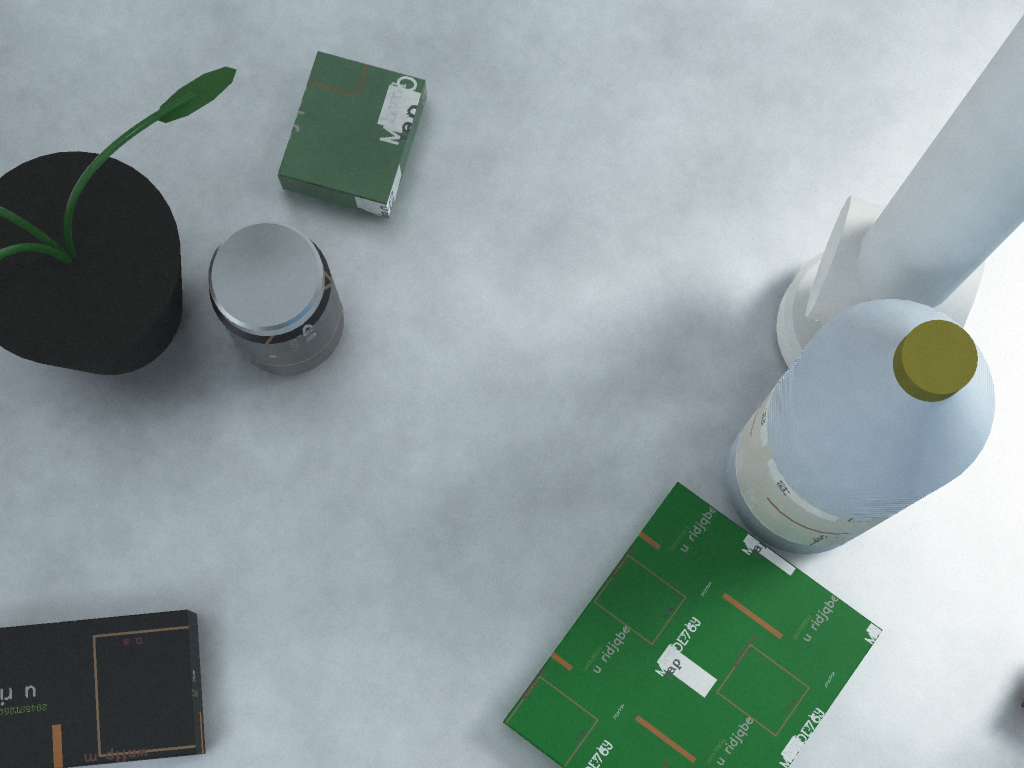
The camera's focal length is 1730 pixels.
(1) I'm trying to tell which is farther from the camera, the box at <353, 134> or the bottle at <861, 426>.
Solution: box
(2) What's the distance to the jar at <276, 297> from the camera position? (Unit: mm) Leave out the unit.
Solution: 897
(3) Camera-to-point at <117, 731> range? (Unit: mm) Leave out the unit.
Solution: 923
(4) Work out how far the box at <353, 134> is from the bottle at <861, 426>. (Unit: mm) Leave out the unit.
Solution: 395
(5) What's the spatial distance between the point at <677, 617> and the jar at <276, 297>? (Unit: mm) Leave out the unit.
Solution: 276
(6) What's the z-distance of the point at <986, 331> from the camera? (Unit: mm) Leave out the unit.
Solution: 1005
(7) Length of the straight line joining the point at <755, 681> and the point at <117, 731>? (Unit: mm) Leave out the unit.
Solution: 342
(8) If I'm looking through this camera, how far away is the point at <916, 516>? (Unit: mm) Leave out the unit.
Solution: 982
